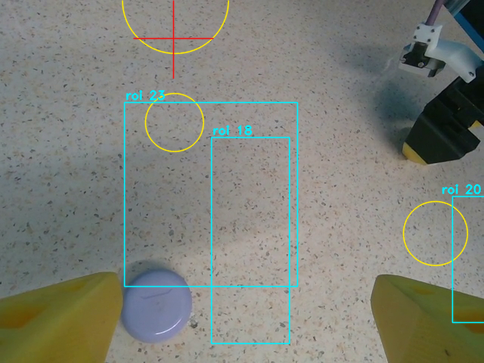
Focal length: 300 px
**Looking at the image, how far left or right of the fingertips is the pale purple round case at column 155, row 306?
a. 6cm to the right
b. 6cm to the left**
b. 6cm to the left

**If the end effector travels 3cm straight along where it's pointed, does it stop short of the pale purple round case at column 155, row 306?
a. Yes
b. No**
a. Yes

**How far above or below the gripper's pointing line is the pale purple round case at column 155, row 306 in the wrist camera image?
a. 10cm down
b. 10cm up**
a. 10cm down

